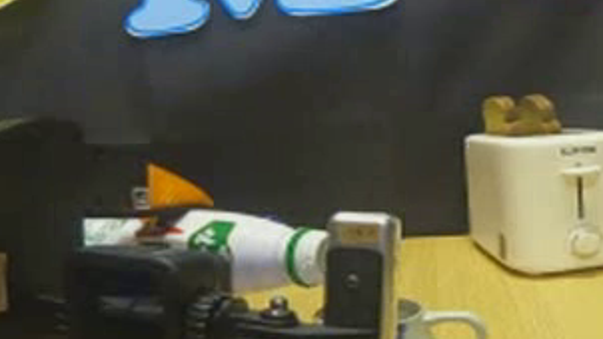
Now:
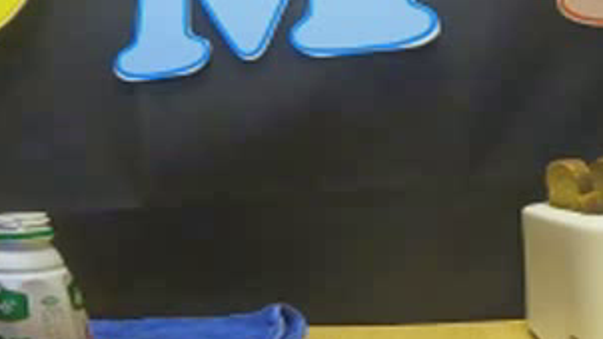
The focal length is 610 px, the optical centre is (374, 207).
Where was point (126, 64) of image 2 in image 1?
[136, 23]
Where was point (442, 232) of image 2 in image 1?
[398, 158]
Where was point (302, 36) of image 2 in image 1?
[286, 0]
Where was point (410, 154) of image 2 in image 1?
[372, 95]
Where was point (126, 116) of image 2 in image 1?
[135, 67]
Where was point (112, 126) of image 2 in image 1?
[123, 76]
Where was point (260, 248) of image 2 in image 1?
[250, 173]
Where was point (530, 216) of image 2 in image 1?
[470, 144]
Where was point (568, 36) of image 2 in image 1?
[507, 0]
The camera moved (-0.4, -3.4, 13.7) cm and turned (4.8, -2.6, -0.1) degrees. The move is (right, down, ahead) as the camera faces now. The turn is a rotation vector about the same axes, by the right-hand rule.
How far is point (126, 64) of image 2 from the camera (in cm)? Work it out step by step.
Same point in image 1: (136, 23)
Lens distortion: too large to triangulate
Estimated depth ≈ 60.6 cm
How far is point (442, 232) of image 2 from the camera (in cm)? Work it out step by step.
Same point in image 1: (398, 158)
Lens distortion: too large to triangulate
Estimated depth ≈ 60.1 cm
